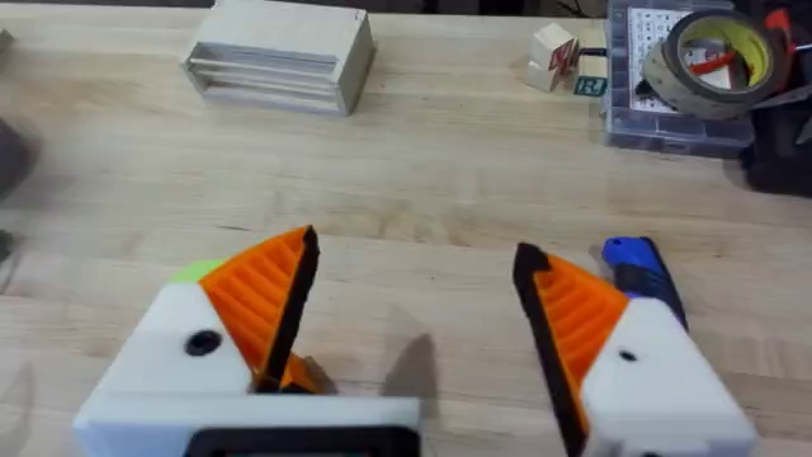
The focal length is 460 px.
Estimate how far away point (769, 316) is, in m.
0.390
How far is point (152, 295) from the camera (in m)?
0.436
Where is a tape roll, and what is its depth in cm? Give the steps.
Location: (712, 102)
Opposite edges: (675, 107), (759, 23)
Apparent size = √((759 - 675)² + (107 - 23)²) = 119 px
Physical size ≈ 11.2 cm
Distance from the camera = focal length × physical size / apparent size = 460 × 11.2 / 119 = 43.3 cm
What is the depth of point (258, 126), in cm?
52.0
